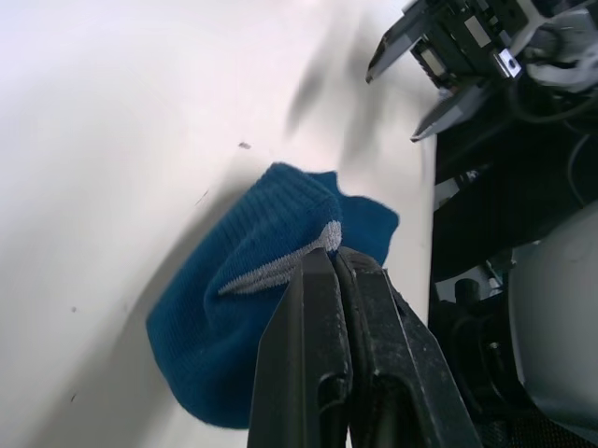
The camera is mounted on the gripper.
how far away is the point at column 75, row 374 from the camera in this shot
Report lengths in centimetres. 12.3 cm
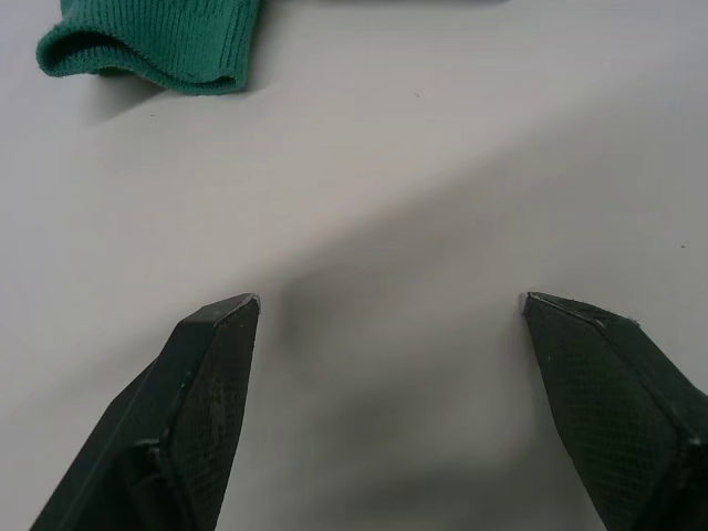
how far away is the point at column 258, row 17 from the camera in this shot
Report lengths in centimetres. 15.5 cm
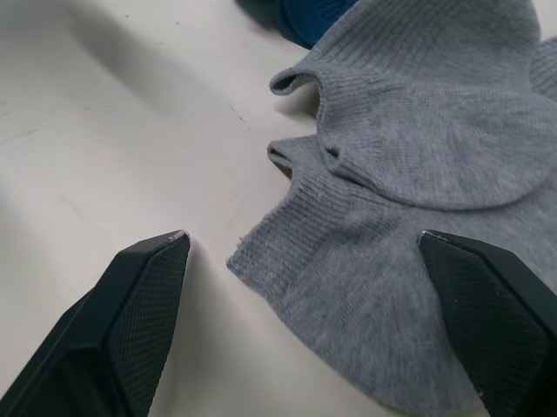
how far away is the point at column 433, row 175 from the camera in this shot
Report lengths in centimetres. 10.8 cm
